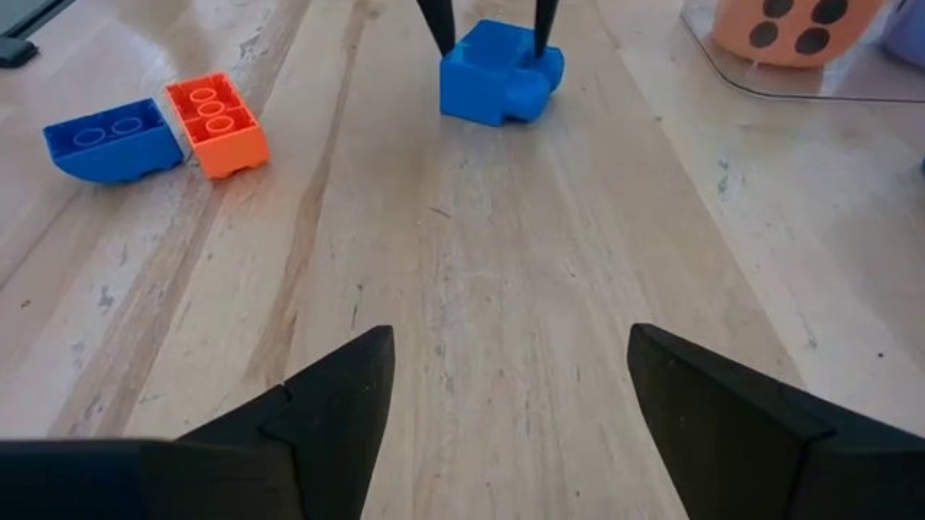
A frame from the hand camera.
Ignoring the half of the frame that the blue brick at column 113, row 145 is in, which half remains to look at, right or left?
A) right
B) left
A

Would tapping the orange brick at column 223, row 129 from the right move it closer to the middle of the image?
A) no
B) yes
A

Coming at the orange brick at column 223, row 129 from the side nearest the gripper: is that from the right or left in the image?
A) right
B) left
A

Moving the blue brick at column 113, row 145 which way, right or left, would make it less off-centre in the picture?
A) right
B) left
A

